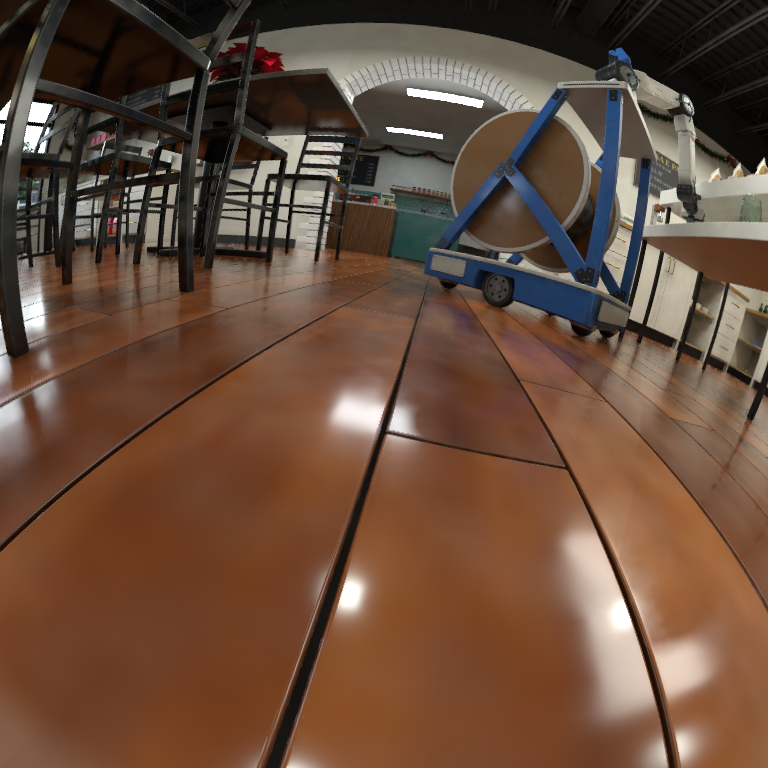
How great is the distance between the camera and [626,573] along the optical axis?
0.107 meters

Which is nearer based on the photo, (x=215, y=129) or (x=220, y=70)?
(x=215, y=129)

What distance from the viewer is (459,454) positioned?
0.617 feet

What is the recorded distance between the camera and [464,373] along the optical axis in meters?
0.326

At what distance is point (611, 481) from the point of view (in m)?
0.180

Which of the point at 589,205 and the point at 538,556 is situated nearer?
the point at 538,556

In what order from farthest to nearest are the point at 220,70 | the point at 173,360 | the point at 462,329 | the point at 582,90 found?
1. the point at 220,70
2. the point at 582,90
3. the point at 462,329
4. the point at 173,360

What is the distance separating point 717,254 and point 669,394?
0.946m

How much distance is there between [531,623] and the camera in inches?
3.46

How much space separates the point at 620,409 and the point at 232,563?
1.329 feet

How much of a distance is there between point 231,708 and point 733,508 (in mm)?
357

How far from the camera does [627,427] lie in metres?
0.272

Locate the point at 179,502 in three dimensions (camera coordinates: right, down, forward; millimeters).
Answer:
(-86, 50, 113)

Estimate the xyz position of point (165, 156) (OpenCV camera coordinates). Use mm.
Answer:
(-2829, -2946, 2838)

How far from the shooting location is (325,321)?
0.423m

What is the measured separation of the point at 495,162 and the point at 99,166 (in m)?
1.599

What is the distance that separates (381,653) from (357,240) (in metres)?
5.814

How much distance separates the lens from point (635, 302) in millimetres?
2238

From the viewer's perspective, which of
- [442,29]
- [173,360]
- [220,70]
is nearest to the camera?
[173,360]

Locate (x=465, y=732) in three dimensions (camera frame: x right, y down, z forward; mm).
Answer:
(23, 97, 51)

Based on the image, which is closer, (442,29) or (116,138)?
(116,138)

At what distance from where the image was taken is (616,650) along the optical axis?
71 millimetres

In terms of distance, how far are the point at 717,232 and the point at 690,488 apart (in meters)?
1.118
